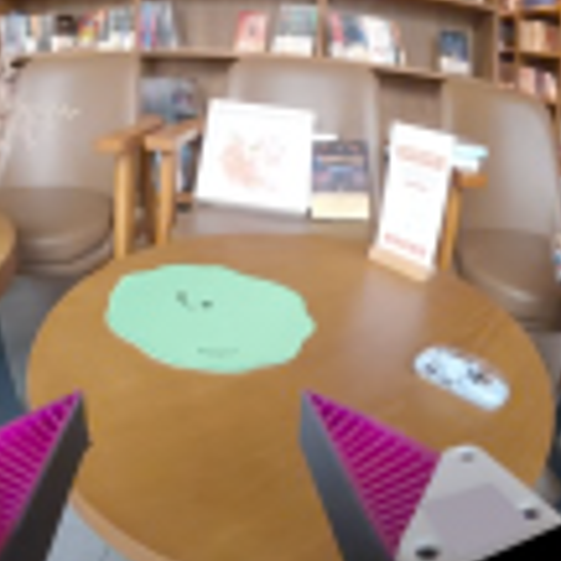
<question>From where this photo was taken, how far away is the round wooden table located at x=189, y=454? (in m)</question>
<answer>about 0.36 metres</answer>
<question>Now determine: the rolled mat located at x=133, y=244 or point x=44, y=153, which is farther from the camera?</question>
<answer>There isn't a rolled mat in this view.</answer>
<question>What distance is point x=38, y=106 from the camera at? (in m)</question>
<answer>about 1.21 metres</answer>
